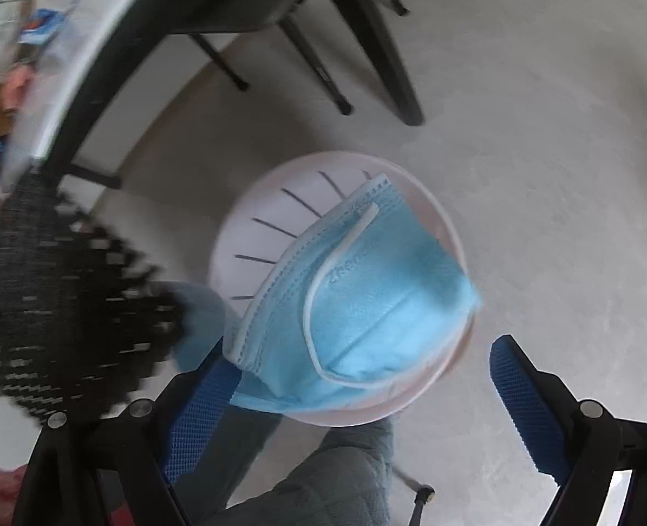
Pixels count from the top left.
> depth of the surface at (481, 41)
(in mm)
736 mm.
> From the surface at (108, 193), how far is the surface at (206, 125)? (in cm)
64.0 cm.
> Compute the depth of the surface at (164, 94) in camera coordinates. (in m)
1.100 m.
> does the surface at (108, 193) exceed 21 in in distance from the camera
Yes.
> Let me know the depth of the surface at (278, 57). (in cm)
98.7 cm.
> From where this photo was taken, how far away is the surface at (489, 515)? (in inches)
25.3 in.
